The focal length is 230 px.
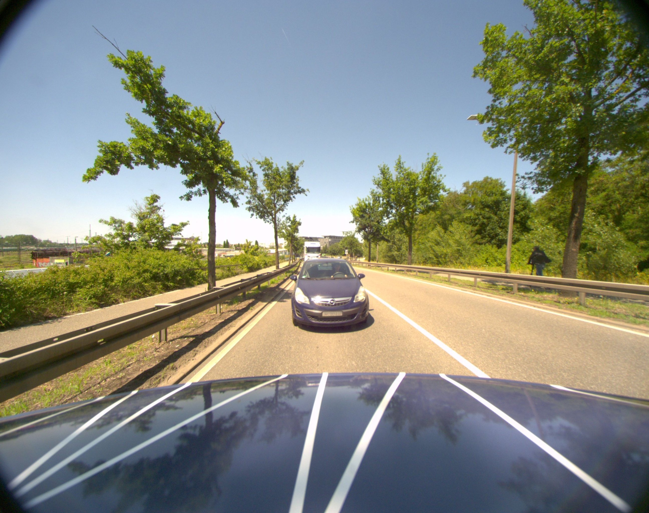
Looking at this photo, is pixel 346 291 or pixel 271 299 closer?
pixel 346 291

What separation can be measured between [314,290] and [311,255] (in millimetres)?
30704

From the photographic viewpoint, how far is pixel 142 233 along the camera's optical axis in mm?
12768

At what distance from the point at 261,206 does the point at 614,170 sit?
27.7m

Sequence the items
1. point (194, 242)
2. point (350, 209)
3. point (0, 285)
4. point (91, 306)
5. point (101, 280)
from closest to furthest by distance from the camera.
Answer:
point (0, 285) → point (91, 306) → point (101, 280) → point (194, 242) → point (350, 209)

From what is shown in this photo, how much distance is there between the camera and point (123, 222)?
12.7 meters

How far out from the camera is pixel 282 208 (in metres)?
18.4

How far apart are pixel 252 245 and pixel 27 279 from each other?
33.9 meters

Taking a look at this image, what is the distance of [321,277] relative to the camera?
25.1 feet

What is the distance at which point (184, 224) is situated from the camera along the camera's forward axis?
1427 centimetres

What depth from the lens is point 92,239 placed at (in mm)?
10822

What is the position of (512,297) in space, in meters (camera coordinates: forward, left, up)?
(7.83, -6.43, -1.34)

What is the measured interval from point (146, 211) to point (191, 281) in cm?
527

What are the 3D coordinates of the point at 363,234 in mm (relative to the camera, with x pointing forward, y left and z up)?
(28861, -4732, 3126)

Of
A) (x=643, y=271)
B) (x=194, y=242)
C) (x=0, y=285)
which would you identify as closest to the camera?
(x=0, y=285)

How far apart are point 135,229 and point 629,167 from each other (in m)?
34.2

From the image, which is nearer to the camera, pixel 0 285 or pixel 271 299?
pixel 0 285

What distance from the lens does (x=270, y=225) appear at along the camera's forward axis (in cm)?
1846

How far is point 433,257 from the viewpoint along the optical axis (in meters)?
28.3

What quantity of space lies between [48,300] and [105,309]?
3.80 feet

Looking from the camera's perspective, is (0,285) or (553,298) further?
(553,298)

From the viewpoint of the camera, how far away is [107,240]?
37.6ft

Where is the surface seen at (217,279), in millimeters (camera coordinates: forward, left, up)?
(13605, 6456, -1237)
